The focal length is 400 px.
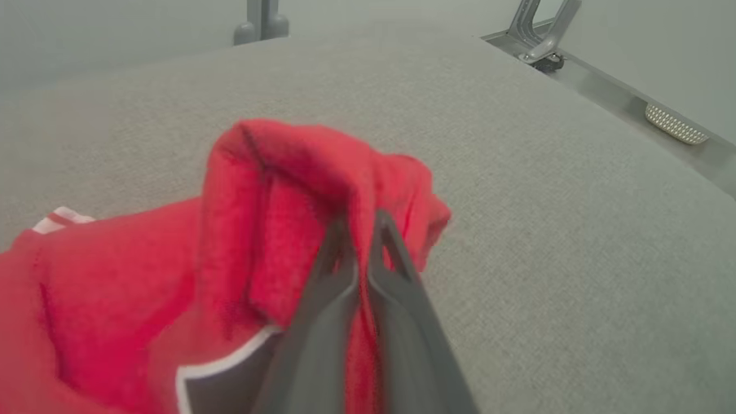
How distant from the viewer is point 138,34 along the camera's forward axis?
580mm

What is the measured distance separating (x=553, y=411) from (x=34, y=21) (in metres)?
0.673

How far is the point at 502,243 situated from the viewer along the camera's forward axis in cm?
28.2

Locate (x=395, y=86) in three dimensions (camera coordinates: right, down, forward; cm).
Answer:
(2.8, -12.2, 40.5)

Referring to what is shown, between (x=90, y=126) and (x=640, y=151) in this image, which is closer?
(x=90, y=126)

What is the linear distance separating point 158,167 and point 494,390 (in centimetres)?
23.2

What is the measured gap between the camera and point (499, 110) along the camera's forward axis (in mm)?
426

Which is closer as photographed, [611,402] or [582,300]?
[611,402]

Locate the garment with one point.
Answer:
[272, 206]

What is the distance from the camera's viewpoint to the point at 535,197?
33.0cm

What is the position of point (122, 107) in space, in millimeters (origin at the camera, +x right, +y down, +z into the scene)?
(-179, -73, 288)

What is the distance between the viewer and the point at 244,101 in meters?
0.324

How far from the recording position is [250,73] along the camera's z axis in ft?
1.182

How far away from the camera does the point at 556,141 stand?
408mm

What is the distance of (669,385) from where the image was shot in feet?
0.784

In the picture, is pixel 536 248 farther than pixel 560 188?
No

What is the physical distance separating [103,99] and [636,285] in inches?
16.24

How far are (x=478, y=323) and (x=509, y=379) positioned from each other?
0.105ft
